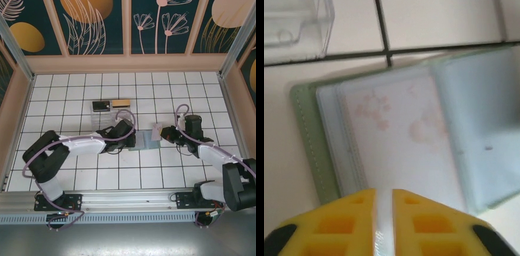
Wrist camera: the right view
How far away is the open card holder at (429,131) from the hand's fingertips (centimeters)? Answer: roughly 5.7 cm
